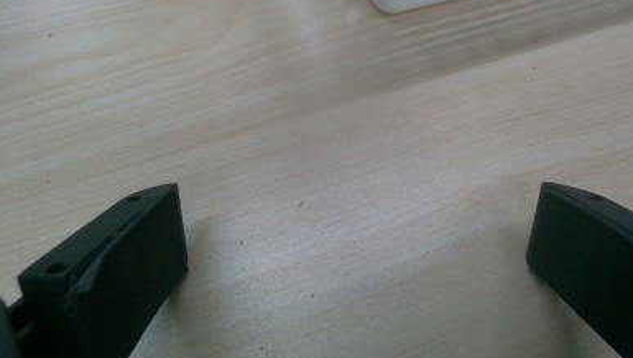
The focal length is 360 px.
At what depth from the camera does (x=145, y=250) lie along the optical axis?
0.072m

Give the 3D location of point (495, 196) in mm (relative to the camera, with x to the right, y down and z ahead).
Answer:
(56, 5, 111)

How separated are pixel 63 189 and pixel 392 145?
0.107m

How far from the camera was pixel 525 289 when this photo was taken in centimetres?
9.9

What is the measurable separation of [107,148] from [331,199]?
0.077 meters

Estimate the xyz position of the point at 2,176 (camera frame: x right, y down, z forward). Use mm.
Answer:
(-101, -1, 116)

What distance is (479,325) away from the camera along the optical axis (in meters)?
0.095

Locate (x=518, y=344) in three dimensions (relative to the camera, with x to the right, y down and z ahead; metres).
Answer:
(0.053, 0.043, 0.093)

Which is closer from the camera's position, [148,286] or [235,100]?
[148,286]

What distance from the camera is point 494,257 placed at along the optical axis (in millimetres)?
103

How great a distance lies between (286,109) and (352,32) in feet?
0.144

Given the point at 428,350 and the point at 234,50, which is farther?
the point at 234,50

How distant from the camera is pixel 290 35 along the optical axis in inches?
5.47

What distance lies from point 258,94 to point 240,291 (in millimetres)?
68

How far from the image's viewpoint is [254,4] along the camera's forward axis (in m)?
0.146

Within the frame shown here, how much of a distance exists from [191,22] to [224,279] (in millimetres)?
103

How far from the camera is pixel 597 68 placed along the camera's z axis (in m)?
0.130

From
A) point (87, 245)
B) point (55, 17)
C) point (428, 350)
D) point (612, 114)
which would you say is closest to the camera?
point (87, 245)

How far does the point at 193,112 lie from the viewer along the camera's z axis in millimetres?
125

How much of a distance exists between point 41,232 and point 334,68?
10.9 centimetres

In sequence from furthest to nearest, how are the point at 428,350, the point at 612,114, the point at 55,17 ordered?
the point at 55,17 > the point at 612,114 > the point at 428,350

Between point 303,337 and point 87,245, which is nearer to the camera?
point 87,245

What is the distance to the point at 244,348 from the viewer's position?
0.094 metres
